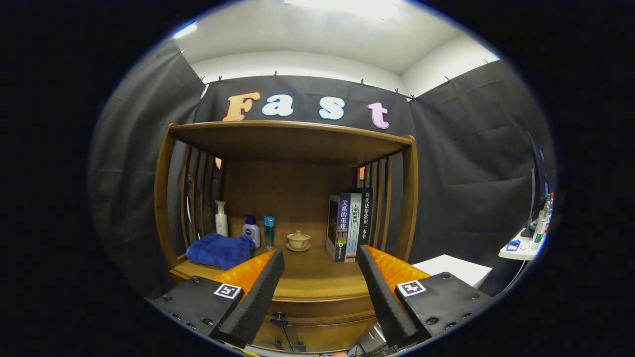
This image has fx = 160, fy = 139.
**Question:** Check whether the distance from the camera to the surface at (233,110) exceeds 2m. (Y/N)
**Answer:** N

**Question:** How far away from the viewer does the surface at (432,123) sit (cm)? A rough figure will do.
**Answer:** The depth is 108cm.

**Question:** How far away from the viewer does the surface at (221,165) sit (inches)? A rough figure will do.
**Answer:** I'd estimate 22in.

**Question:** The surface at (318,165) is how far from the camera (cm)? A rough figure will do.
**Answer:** I'd say 64cm.

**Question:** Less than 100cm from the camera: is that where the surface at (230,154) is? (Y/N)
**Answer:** Y

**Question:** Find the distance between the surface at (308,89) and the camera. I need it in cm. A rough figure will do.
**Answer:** About 107cm from the camera.

